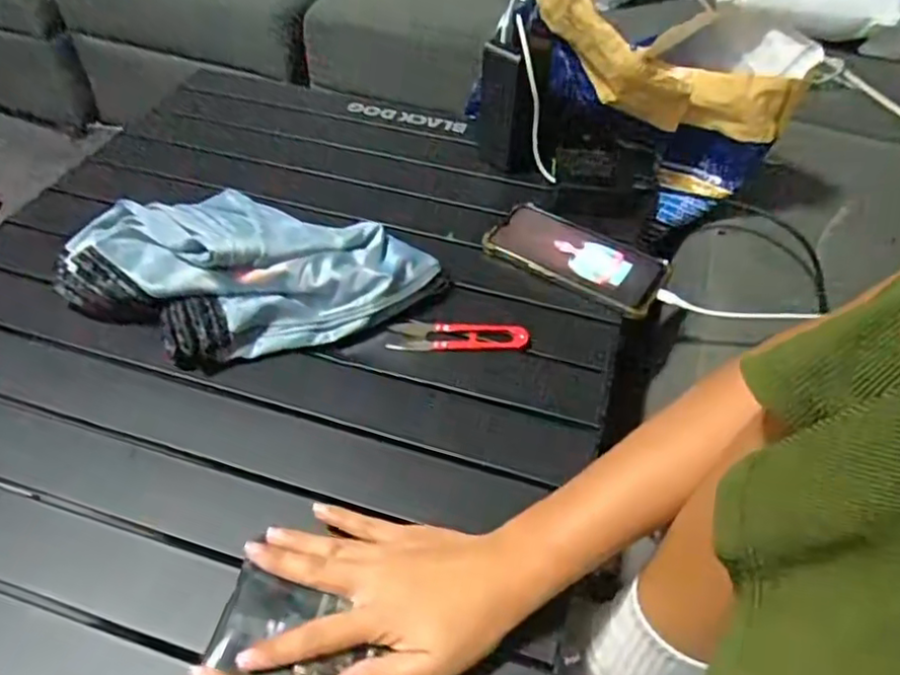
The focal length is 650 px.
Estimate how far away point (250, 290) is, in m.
0.53
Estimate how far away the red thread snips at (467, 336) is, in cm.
55.3
